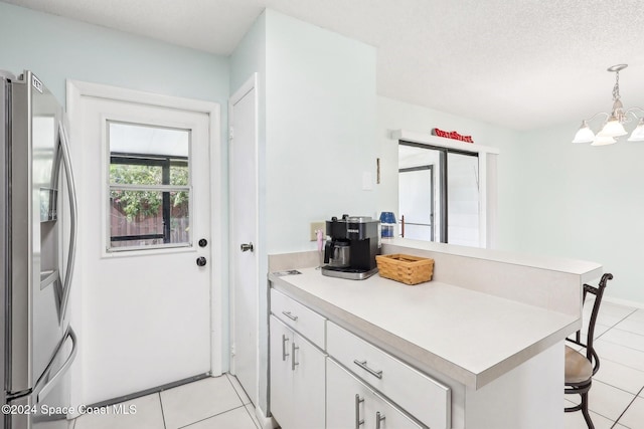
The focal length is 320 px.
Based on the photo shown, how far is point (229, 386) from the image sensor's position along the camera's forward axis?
87.3 inches

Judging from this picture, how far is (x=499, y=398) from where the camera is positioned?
93 centimetres

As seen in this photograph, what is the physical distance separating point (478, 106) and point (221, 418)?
148 inches

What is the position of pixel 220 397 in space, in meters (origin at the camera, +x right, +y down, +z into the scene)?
(-0.67, 1.21, 2.09)

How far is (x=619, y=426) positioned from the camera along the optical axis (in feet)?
5.92

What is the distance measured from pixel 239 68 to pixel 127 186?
3.56 ft

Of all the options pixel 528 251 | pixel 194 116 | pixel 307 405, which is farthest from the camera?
pixel 528 251

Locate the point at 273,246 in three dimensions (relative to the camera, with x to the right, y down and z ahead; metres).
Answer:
(-0.28, 0.19, 1.83)

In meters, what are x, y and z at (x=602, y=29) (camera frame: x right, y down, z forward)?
(1.75, -1.15, 1.97)

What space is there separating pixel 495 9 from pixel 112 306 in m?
2.93

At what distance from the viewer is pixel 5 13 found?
1710 millimetres

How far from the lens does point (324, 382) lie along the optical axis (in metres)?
1.32

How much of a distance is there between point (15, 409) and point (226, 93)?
6.69 ft

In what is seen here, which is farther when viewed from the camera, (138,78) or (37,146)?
(138,78)

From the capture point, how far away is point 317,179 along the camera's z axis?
1957mm

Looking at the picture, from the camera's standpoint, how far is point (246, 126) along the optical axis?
204 centimetres

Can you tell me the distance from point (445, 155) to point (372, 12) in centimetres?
244

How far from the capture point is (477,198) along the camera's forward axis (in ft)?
13.9

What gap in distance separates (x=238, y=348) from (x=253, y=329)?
0.41m

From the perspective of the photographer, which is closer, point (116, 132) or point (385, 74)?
point (116, 132)

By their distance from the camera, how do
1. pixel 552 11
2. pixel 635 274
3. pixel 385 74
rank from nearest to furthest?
1. pixel 552 11
2. pixel 385 74
3. pixel 635 274

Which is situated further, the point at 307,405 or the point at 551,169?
the point at 551,169

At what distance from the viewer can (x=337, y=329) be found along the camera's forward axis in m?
1.26
